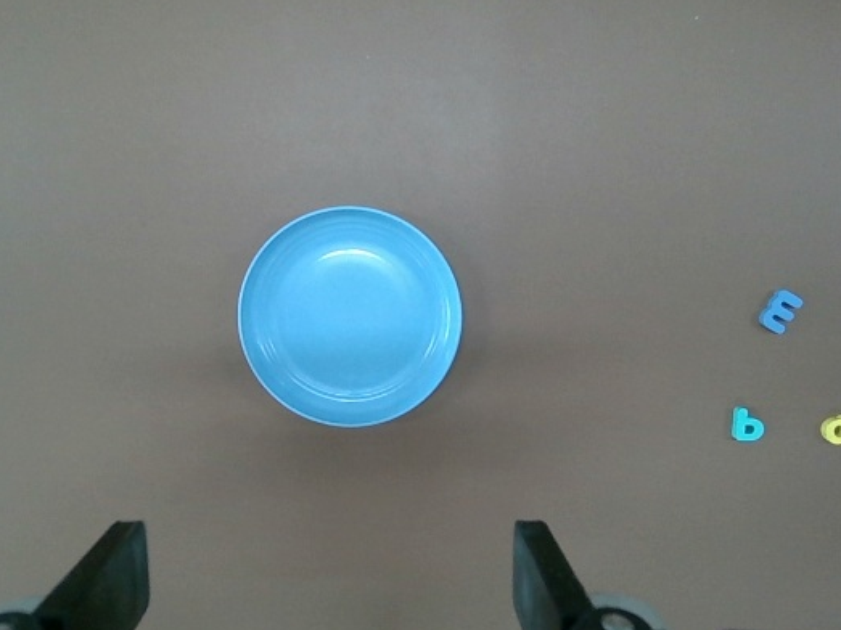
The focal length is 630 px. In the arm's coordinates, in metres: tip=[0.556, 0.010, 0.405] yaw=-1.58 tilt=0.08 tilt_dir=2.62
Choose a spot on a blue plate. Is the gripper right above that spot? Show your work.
Blue plate: pixel (351, 312)
Where the gripper would land: (377, 298)
Error right in the picture: about -0.024 m
Error up in the picture: about -0.013 m
Picture right, in the arm's axes = (cos(yaw), sin(yaw)) = (cos(-1.58), sin(-1.58)) = (-0.009, -1.000)
Picture up, in the arm's axes = (-sin(yaw), cos(yaw)) = (1.000, -0.009)
Move = error right * picture right + error up * picture up = -0.024 * (-0.009, -1.000) + (-0.013) * (1.000, -0.009) = (-0.013, 0.024) m
Goal = tip + move = (0.556, 0.010) + (-0.013, 0.024) = (0.543, 0.034) m
Length of the move = sqrt((-0.013)^2 + 0.024^2) = 0.027 m
Lined up (within 0.02 m)? 0.027 >= 0.02, so no
